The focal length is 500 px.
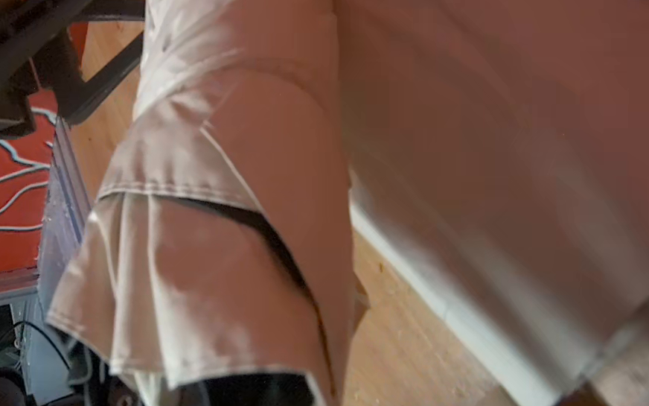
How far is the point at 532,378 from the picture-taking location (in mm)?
142

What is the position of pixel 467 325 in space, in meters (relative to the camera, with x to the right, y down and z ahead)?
(0.037, 0.031, 0.148)

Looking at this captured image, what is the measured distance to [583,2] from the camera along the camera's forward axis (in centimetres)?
12.8

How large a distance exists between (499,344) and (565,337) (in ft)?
0.050

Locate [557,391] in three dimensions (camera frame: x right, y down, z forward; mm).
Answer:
(55, 43, 139)

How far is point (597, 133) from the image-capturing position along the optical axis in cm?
12.5

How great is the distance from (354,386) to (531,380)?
0.076 m

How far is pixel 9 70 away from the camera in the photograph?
151mm

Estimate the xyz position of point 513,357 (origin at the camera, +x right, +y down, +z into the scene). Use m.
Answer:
(0.047, 0.037, 0.142)

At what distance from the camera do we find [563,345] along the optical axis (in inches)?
5.36

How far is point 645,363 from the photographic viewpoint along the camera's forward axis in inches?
5.14

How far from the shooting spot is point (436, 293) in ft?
0.496

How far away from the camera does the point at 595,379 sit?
0.139 meters

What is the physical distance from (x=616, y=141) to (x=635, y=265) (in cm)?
2.6

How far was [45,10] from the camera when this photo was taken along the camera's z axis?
0.492 feet
